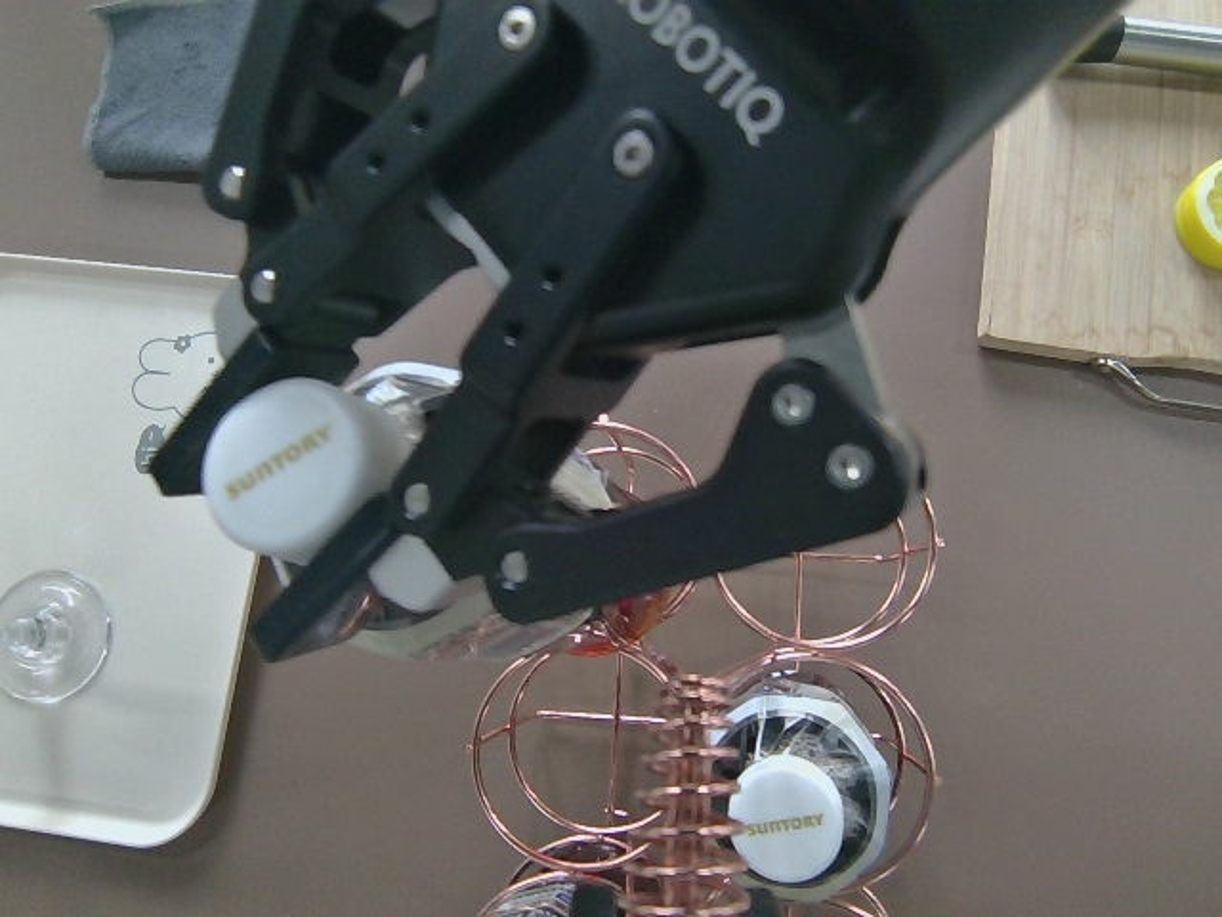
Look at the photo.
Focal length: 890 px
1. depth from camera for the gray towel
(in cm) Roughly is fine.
54cm
